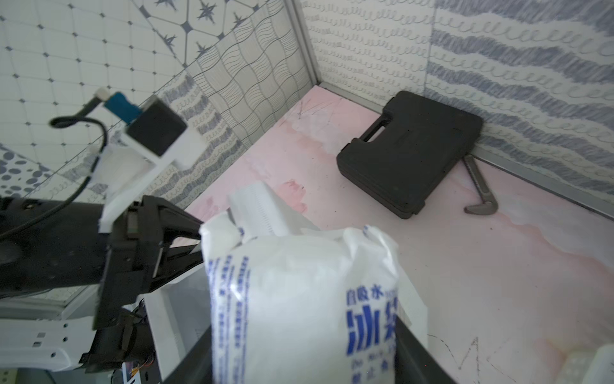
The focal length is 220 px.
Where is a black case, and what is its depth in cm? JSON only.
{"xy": [397, 167], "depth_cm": 41.5}
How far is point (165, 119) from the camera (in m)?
0.15
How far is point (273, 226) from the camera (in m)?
0.19
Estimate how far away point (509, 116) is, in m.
0.38
